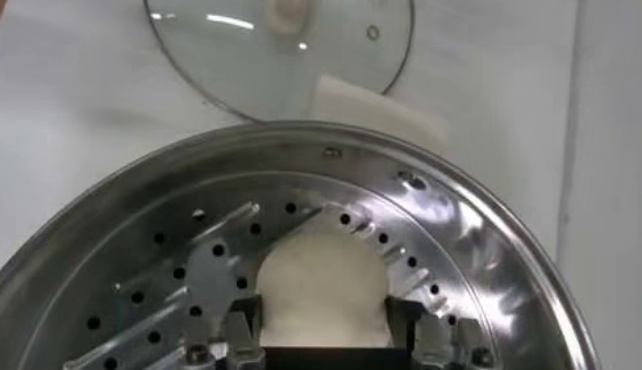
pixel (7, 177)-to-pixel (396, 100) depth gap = 0.108 m
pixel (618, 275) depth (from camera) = 0.412 m
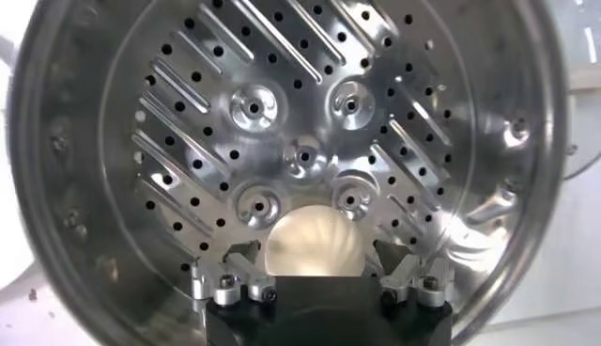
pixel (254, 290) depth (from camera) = 0.146 m
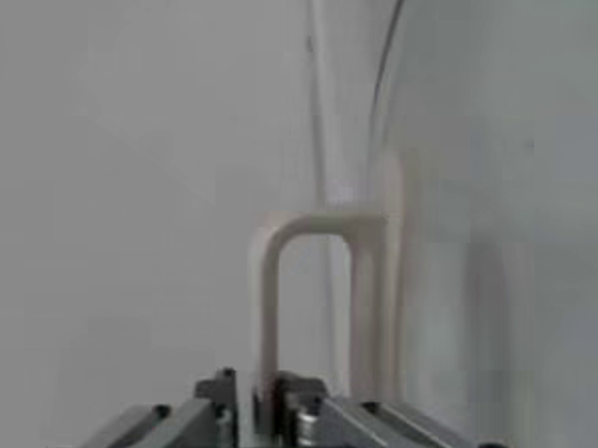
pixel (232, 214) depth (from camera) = 0.555 m
